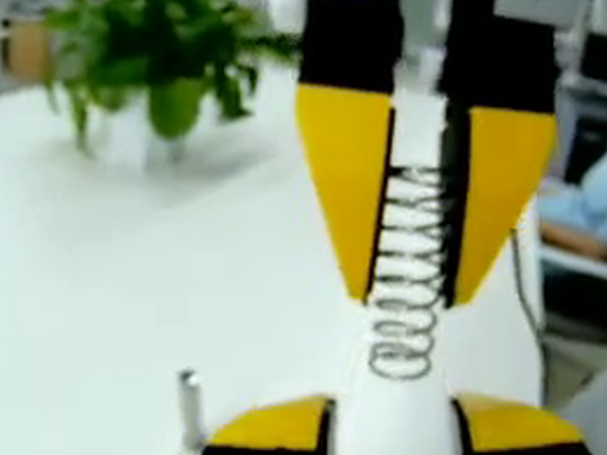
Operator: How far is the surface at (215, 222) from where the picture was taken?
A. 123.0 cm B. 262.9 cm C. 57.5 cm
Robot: C
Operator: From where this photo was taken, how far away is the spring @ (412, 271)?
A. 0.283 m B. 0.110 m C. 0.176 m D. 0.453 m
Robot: B
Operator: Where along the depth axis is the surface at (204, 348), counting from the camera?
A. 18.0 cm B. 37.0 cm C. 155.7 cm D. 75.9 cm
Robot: B
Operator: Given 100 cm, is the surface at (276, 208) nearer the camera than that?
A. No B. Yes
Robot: B
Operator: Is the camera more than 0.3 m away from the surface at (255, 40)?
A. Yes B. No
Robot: A
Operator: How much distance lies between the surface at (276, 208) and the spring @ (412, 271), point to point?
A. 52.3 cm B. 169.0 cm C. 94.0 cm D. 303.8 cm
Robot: A
